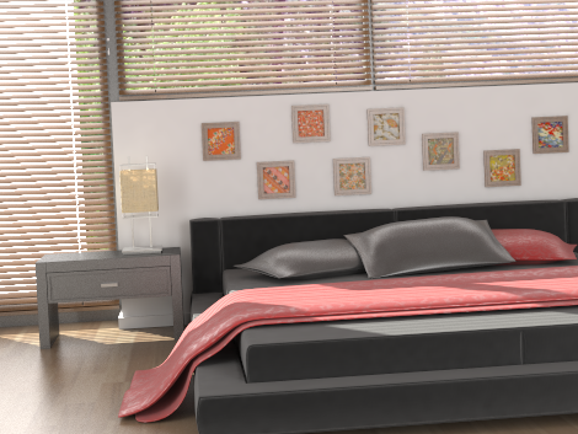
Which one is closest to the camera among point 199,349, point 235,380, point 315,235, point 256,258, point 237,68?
point 235,380

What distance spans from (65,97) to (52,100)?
9 centimetres

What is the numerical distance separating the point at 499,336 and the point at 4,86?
11.1ft

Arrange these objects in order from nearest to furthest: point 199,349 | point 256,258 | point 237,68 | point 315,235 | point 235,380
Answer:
point 235,380
point 199,349
point 256,258
point 315,235
point 237,68

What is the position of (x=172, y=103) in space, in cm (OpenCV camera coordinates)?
(-61, -60, 575)

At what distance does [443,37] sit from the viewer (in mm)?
6137

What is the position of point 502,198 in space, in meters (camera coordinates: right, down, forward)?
(1.17, -0.10, 5.96)

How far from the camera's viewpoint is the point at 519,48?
6.26m

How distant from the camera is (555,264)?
17.1ft

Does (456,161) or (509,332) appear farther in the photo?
(456,161)

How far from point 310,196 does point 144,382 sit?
1.80 m

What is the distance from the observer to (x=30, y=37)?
5932 millimetres

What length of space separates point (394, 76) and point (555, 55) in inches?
37.3

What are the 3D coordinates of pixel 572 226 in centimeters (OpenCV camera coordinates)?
(151, 5, 581)

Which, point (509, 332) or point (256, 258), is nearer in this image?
point (509, 332)

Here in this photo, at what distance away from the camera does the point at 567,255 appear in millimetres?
5205

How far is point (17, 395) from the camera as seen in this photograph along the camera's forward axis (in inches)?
172

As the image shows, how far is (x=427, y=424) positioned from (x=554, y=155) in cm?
272

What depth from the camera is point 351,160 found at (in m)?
5.85

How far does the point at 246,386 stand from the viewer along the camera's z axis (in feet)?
11.5

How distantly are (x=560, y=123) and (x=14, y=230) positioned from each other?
305cm

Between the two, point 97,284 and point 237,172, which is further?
point 237,172

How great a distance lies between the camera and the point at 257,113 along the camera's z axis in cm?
580
